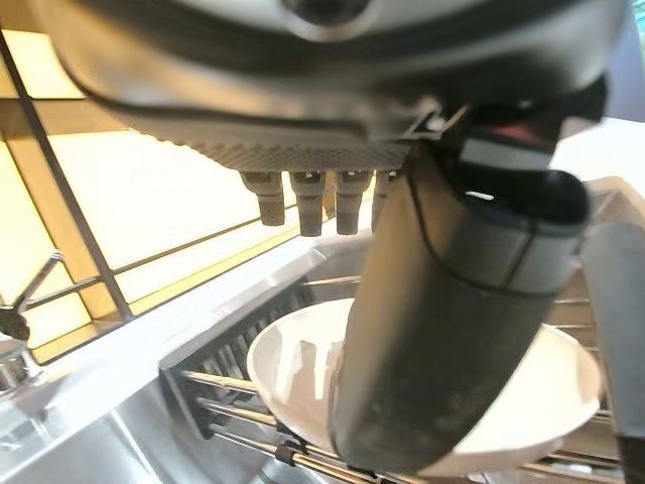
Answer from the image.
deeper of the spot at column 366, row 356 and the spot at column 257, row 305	The spot at column 257, row 305.
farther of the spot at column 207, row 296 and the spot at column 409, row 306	The spot at column 207, row 296.
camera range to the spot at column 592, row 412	12.3 centimetres.
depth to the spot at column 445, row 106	5.1 centimetres.
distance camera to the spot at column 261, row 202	13.0 centimetres.
